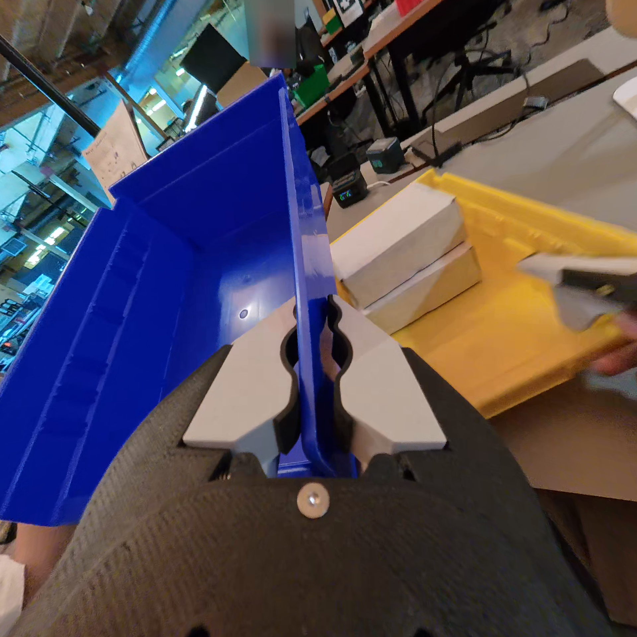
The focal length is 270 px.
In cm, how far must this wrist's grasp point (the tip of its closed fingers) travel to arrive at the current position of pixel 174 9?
786.9

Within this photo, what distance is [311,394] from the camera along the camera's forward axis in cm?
9.0

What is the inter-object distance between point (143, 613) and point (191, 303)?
28.7 centimetres

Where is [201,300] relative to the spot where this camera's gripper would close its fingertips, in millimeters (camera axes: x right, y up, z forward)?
(-127, 5, 137)

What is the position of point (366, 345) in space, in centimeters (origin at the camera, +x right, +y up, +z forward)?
(1.7, -0.9, 9.5)

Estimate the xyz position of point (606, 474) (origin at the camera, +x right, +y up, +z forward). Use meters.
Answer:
(0.221, -0.120, 0.204)

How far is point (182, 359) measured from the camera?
0.849 feet

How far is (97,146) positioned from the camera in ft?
2.921

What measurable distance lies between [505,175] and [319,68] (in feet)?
5.523

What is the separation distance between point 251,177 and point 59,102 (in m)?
1.339

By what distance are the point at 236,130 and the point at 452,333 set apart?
31.8cm

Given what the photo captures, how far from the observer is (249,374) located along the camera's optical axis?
0.083m

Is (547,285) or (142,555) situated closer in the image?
(142,555)

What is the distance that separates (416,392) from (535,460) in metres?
0.244

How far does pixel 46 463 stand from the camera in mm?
173

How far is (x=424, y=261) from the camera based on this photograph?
0.326m

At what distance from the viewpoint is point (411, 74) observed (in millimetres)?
3029

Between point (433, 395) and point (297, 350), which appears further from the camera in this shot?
point (297, 350)

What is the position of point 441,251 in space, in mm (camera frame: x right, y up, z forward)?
(148, 81, 322)

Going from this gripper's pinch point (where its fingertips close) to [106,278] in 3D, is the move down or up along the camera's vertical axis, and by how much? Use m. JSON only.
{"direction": "up", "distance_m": 0.022}

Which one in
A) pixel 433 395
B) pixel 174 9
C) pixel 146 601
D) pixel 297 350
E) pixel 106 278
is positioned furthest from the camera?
pixel 174 9

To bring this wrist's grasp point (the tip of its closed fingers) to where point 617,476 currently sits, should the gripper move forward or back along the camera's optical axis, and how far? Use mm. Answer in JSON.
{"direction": "forward", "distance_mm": 48}

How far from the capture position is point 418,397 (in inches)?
2.97

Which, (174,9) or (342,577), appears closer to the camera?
(342,577)

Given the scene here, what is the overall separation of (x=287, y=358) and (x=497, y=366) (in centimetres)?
27.4

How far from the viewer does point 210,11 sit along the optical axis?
16.243ft

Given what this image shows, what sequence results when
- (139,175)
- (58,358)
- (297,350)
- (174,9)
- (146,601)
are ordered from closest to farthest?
(146,601) < (297,350) < (58,358) < (139,175) < (174,9)
